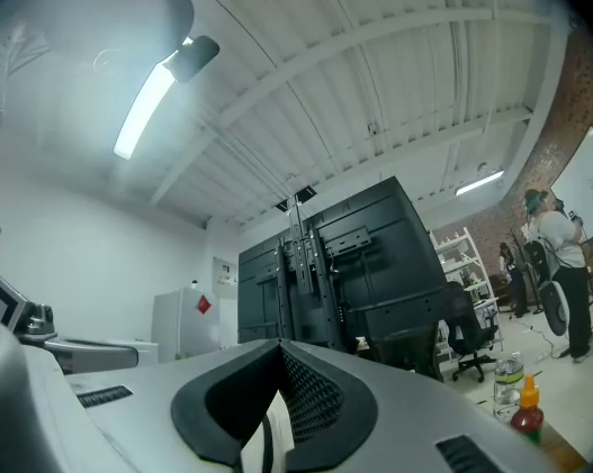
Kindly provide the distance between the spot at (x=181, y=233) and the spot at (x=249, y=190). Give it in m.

Around 1.19 m.

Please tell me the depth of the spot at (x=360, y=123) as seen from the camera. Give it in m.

Close to 1.82 m.

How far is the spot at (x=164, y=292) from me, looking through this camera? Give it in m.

Estimated at 1.62 m.

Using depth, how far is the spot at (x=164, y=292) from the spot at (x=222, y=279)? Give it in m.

approx 0.84 m

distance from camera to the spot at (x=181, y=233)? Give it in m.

It's 2.18 m away.

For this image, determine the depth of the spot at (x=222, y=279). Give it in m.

I'd say 2.32 m.

